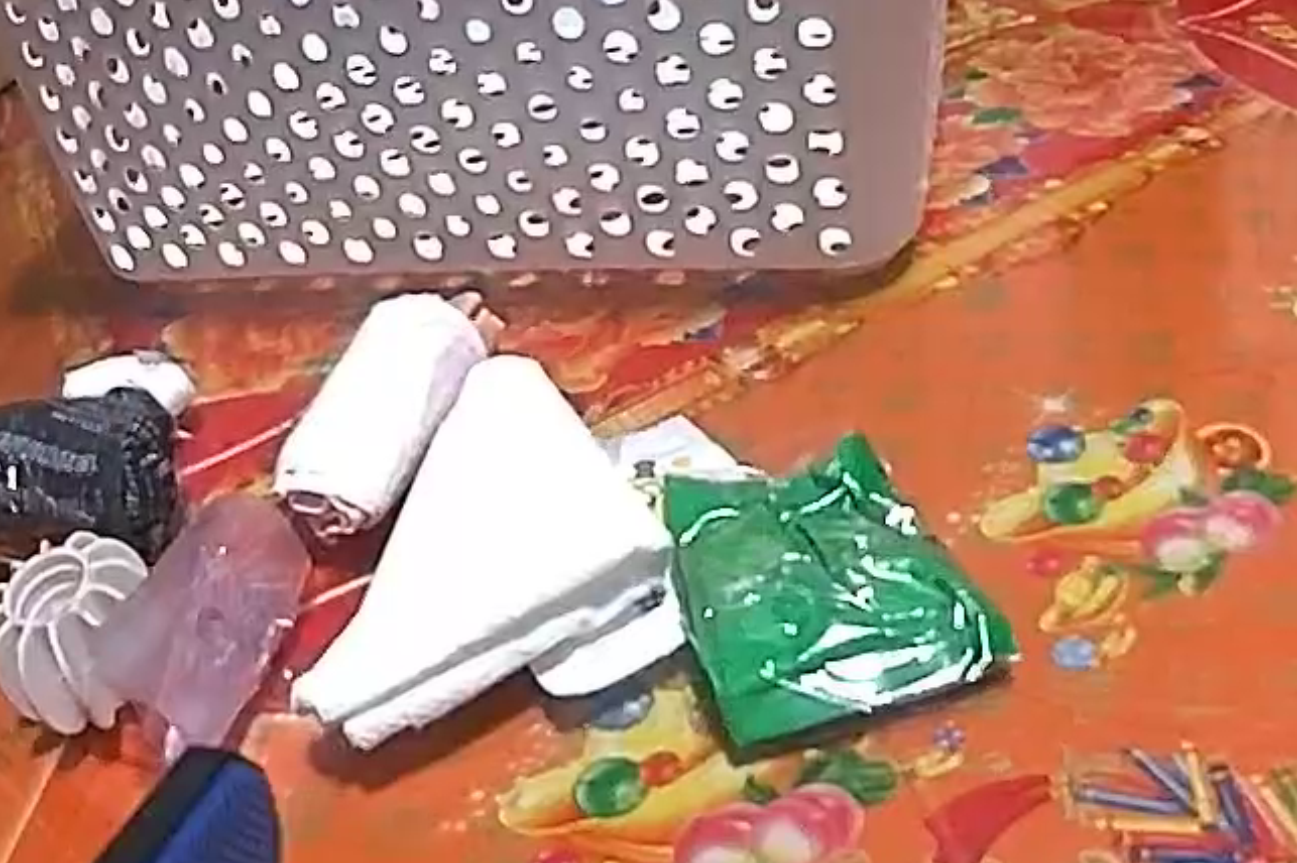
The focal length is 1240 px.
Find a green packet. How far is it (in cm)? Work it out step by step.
Position in the image: (830, 605)
Endpoints: (684, 630), (939, 542)
Span in pixels = √((939 − 684)² + (630 − 542)²) = 270 px
Actual span ≈ 5.4 cm
Depth = focal length × actual span ÷ span in pixels = 1240 × 5.4 ÷ 270 = 24.8 cm
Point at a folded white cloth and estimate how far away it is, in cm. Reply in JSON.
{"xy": [493, 575], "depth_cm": 22.8}
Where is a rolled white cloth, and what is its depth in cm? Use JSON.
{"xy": [382, 408], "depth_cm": 27.4}
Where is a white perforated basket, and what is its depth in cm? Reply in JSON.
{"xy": [493, 41], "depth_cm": 28.4}
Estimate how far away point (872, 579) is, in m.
0.237
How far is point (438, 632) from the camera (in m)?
0.221
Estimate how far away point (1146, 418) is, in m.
0.291
